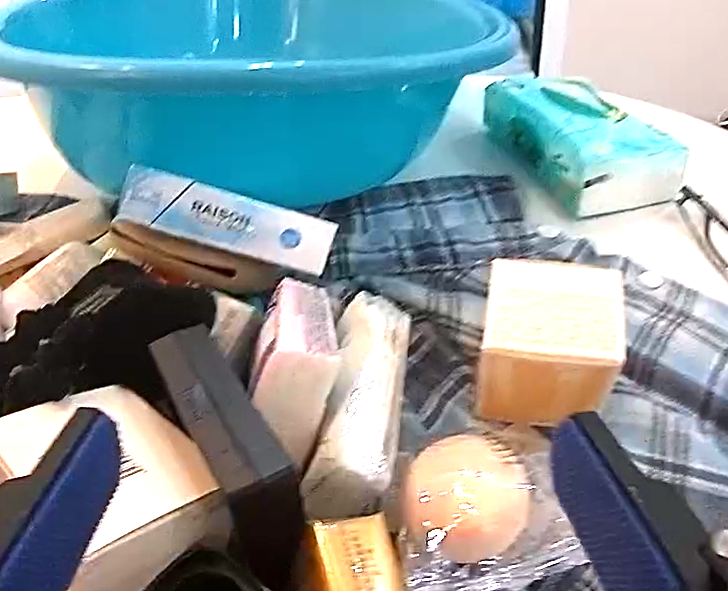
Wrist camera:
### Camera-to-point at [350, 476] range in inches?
about 6.8 inches

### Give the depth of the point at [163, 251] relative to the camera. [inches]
about 9.6 inches

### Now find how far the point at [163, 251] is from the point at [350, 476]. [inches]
about 5.0 inches

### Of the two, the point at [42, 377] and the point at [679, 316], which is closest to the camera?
the point at [42, 377]

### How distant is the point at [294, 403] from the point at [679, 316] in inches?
about 8.1 inches

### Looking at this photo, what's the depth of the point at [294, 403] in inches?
about 7.1 inches

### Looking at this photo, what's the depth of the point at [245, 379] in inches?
about 8.6 inches

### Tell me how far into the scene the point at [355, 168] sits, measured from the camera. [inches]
about 12.1 inches

